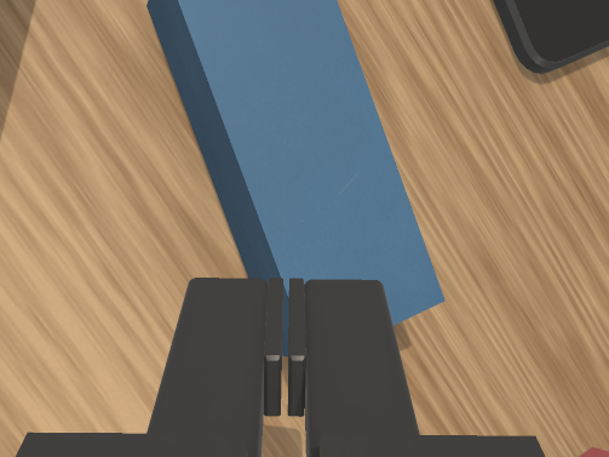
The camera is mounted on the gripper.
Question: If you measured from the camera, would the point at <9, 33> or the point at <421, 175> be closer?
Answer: The point at <9, 33>

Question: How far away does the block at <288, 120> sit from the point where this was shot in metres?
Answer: 0.164 meters

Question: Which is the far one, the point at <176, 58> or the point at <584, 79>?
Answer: The point at <584, 79>

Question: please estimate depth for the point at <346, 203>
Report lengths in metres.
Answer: 0.167 meters

